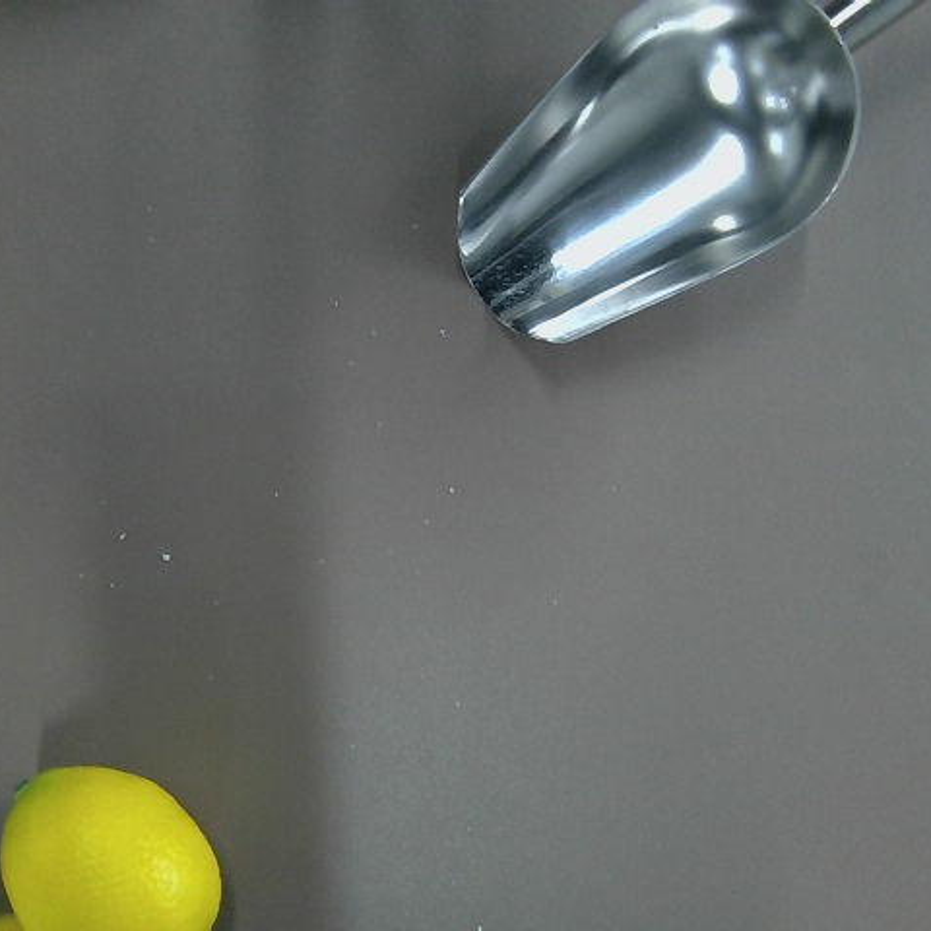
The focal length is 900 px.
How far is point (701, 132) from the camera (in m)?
0.324
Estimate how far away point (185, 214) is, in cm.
35.5
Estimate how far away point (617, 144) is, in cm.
32.4
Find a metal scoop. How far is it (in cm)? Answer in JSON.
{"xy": [699, 134], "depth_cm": 32.4}
